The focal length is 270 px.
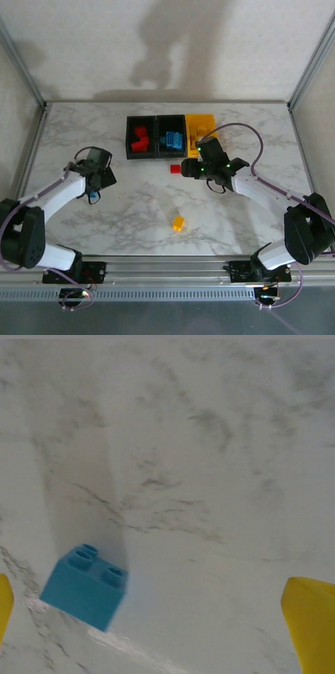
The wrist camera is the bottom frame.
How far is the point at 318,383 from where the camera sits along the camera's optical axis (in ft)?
0.485

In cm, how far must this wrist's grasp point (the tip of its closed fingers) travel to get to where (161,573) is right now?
5.1

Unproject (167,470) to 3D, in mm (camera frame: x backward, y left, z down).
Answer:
(-143, 0, -19)

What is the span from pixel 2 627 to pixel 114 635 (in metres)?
0.070

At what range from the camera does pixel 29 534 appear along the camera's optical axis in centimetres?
13.9

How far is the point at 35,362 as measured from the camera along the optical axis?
5.32 inches

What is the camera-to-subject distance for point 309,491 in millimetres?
150

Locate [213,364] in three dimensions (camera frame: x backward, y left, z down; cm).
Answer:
(-14.3, -2.3, -7.3)

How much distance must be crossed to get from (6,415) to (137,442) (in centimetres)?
7.0

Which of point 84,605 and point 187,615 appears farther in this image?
point 187,615

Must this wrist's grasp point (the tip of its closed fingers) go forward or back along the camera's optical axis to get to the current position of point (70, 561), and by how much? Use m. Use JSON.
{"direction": "forward", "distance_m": 0.019}

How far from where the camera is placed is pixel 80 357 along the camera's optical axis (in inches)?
5.39

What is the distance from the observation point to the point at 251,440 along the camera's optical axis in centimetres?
14.6

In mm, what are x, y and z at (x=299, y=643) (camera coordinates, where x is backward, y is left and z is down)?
(-90, -42, 43)

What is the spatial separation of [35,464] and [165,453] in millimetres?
69

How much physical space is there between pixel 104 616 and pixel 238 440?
0.353 ft

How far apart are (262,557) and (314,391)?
9.1 centimetres

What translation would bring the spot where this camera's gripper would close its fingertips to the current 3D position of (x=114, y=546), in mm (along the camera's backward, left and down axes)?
(-48, 21, -8)

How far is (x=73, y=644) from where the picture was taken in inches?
5.65

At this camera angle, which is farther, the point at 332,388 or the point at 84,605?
the point at 332,388

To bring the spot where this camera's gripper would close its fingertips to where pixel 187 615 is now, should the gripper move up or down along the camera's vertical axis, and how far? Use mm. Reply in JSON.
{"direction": "down", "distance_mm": 29}

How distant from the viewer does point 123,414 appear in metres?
0.140

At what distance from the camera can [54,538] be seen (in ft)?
0.459
